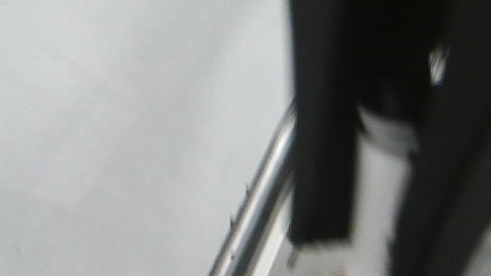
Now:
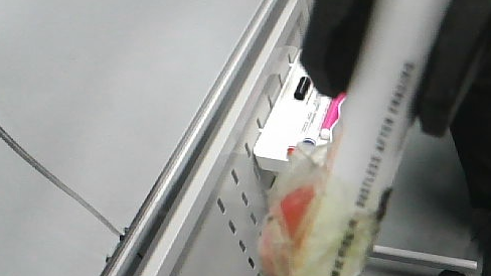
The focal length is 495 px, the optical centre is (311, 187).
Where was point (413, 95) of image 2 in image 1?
moved
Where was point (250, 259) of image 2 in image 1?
hidden
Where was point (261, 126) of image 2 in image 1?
hidden
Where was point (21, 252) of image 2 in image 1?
[144, 211]
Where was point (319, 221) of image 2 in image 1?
moved
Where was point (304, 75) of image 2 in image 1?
hidden
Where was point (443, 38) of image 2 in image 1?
moved
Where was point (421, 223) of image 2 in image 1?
out of view
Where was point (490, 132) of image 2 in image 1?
out of view
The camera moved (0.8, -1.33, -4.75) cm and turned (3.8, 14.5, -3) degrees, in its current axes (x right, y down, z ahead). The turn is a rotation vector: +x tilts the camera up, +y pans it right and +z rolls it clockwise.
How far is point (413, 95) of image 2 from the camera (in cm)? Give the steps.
Same point in image 1: it moved, so can't triangulate
Estimated depth ≈ 8.9 cm
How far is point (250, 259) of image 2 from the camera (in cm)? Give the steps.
Same point in image 1: hidden, so can't triangulate
Estimated depth ≈ 62.2 cm
